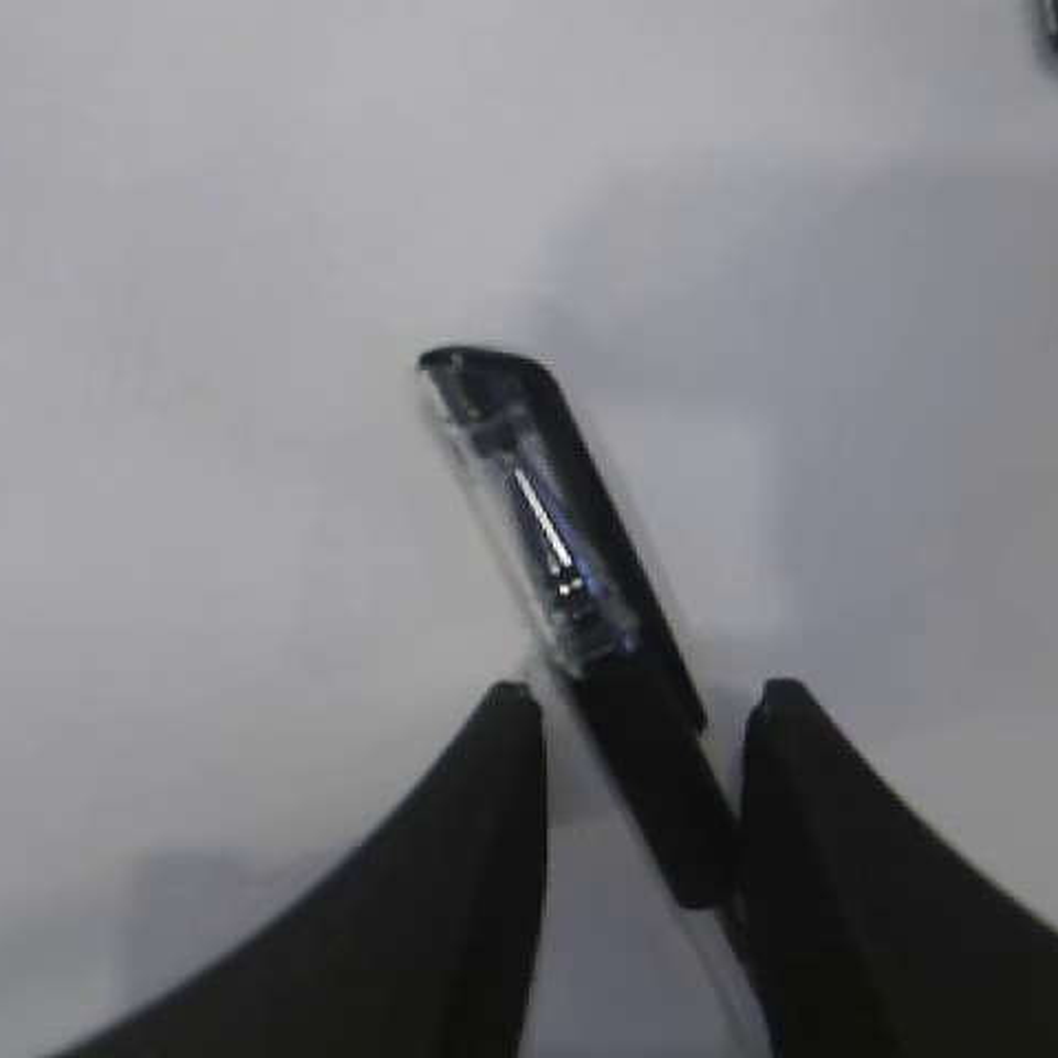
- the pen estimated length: 0.07 meters
